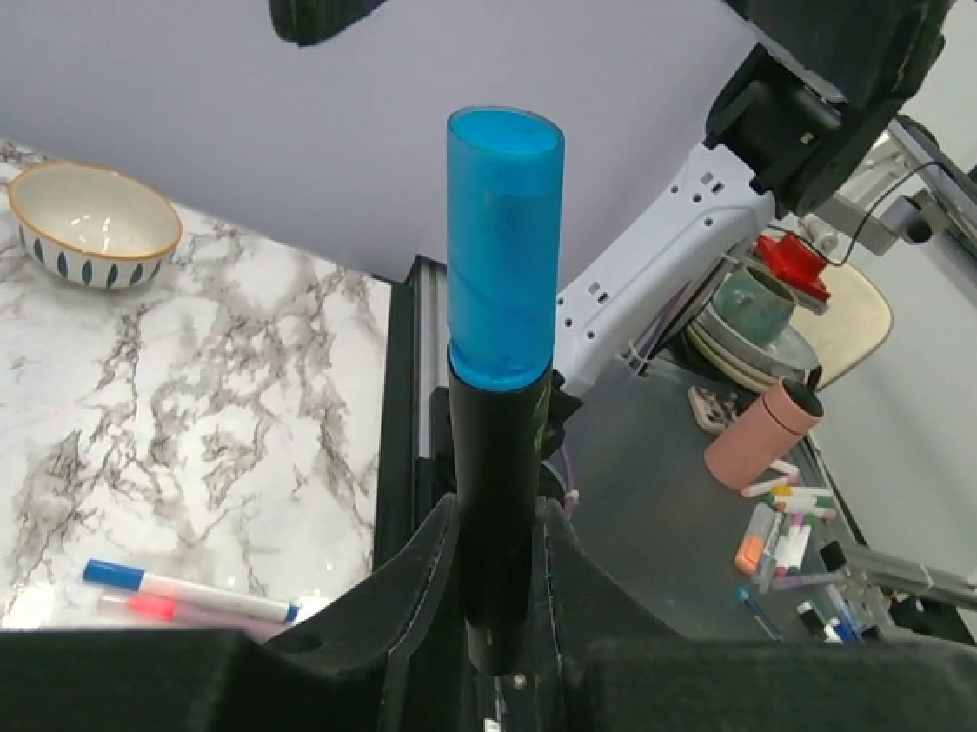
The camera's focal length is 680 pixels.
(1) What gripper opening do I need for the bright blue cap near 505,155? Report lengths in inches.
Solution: Looks like 0.6 in.
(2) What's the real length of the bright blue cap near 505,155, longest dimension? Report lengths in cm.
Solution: Roughly 3.8 cm.
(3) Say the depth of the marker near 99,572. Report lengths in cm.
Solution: Estimated at 38.9 cm.
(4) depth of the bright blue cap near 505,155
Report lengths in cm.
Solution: Its depth is about 8.1 cm.
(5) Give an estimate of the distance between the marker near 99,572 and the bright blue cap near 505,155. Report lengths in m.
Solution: It's about 0.412 m.
